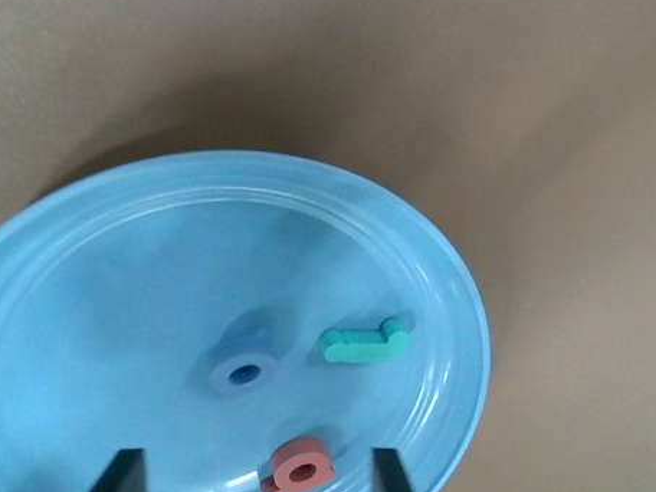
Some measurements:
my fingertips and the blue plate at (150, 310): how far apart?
Around 63 mm
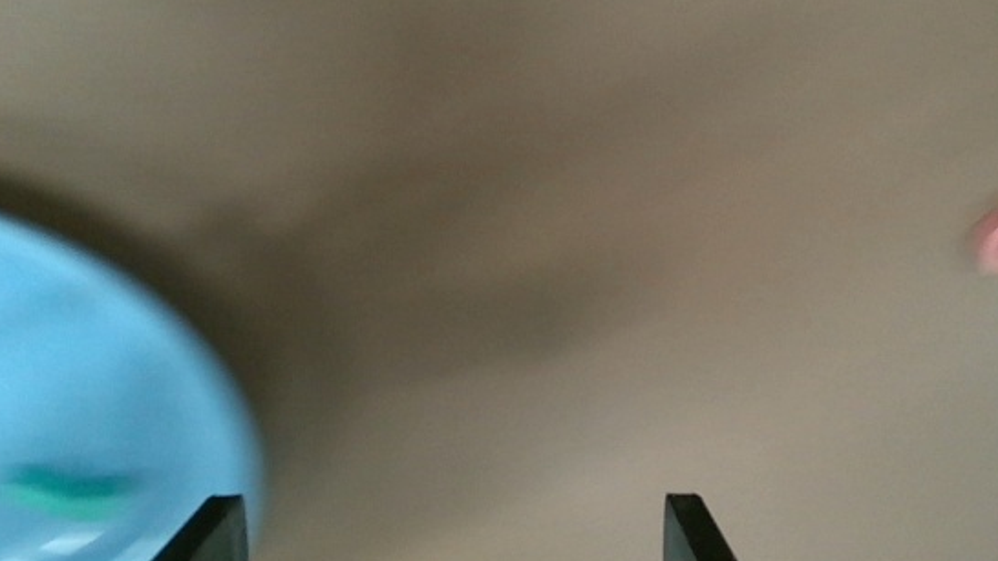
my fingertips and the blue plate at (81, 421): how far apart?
Around 134 mm
